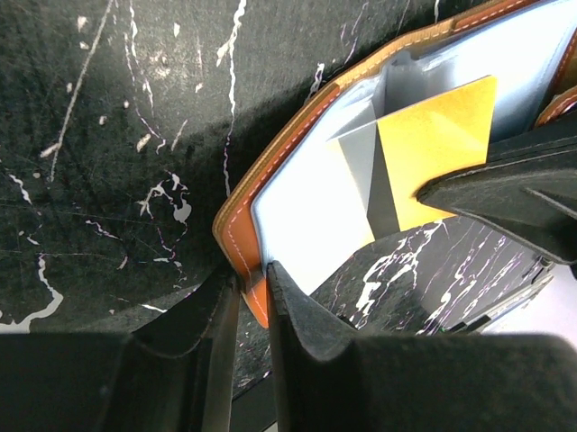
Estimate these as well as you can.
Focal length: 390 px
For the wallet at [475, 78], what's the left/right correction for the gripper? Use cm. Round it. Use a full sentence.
Measured left/right from the fingertips, the wallet at [475, 78] sits 8 cm right.

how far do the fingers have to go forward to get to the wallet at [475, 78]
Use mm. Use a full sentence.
Moving straight along its axis, the tool tip reaches the level of the wallet at [475, 78] after 37 mm.

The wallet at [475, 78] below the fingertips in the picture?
No.

